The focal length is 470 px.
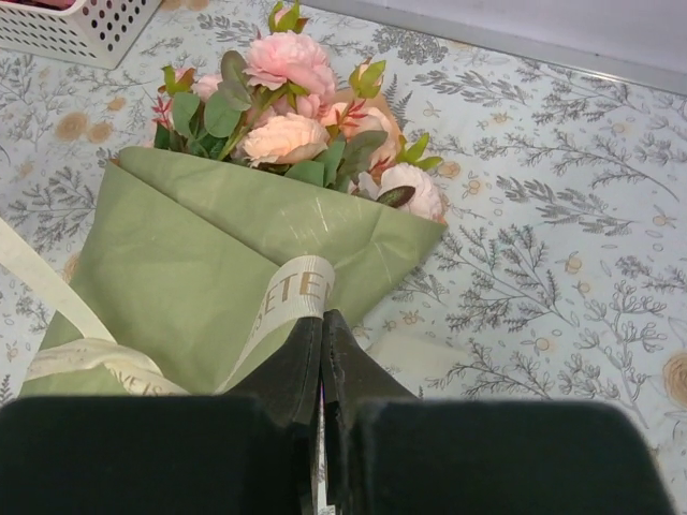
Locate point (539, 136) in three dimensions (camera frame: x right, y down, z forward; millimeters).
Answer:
(168, -104, 406)

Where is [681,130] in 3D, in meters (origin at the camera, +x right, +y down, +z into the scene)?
(0.276, -0.104, 0.388)

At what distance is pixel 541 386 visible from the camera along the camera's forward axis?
0.326 m

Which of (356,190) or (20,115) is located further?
(20,115)

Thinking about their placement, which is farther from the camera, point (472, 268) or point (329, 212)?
point (472, 268)

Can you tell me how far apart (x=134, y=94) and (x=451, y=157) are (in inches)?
13.78

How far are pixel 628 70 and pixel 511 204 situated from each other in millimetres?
167

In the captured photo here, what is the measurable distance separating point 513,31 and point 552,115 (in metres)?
0.100

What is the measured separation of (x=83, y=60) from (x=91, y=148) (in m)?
0.125

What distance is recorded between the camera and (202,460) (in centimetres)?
3.1

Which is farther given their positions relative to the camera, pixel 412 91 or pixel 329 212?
pixel 412 91

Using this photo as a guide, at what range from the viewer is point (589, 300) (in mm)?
345

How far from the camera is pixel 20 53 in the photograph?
564 millimetres

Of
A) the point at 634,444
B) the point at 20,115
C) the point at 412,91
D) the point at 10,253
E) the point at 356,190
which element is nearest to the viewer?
the point at 634,444

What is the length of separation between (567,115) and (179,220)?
33.7cm

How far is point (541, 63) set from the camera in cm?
43.7

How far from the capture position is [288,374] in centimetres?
9.0

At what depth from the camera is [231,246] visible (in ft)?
1.070

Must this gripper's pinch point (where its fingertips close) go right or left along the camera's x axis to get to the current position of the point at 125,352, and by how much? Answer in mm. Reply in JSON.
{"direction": "left", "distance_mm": 138}

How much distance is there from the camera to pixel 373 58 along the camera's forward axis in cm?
47.0

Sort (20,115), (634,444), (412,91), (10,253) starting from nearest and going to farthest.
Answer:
(634,444) < (10,253) < (412,91) < (20,115)

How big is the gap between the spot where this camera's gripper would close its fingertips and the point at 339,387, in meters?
0.065

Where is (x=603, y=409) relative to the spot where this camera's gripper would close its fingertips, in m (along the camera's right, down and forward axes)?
(0.026, -0.009, -0.114)

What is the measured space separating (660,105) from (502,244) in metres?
0.187

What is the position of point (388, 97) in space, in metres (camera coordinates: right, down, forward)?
(0.042, -0.154, 0.448)

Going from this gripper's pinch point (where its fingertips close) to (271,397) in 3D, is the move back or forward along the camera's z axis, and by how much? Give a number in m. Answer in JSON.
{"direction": "back", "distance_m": 0.070}

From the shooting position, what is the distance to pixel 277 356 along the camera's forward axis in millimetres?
101
